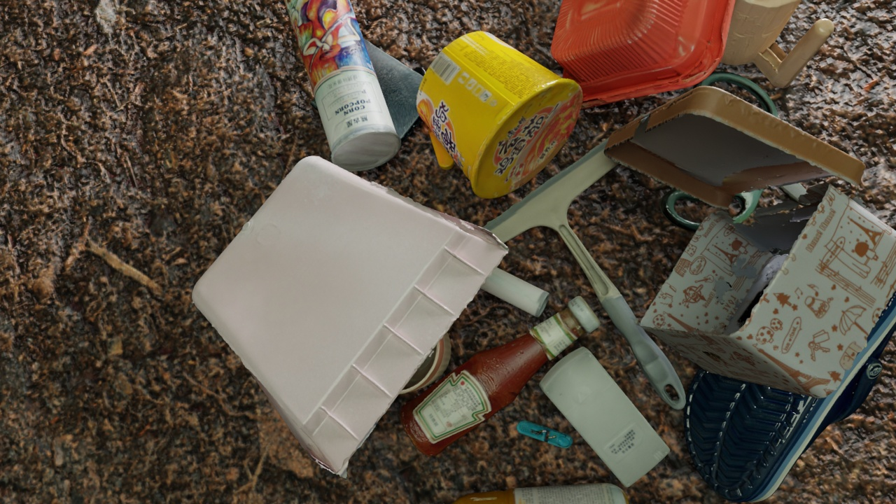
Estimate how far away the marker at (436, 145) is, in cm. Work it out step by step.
Edge pixels: (414, 67), (447, 169)
Actual span across the line of sight ≈ 11.6 cm
Apparent span = √((447 - 414)² + (169 - 67)²) = 107 px
Focal length ≈ 640 px
Depth = focal length · actual span / apparent span = 640 · 11.6 / 107 = 69.4 cm
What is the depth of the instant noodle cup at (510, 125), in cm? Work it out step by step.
Edge pixels: (423, 75), (558, 151)
Actual span across the line of sight ≈ 15.1 cm
Apparent span = √((558 - 423)² + (151 - 75)²) = 155 px
Depth = focal length · actual span / apparent span = 640 · 15.1 / 155 = 62.3 cm
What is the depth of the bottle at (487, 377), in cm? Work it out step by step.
Edge pixels: (409, 437), (590, 310)
Actual span across the line of sight ≈ 20.8 cm
Apparent span = √((590 - 409)² + (437 - 310)²) = 221 px
Depth = focal length · actual span / apparent span = 640 · 20.8 / 221 = 60.2 cm
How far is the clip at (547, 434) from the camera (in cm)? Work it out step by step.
Edge pixels: (516, 425), (572, 443)
Actual span across the line of sight ≈ 5.6 cm
Apparent span = √((572 - 516)² + (443 - 425)²) = 59 px
Depth = focal length · actual span / apparent span = 640 · 5.6 / 59 = 60.7 cm
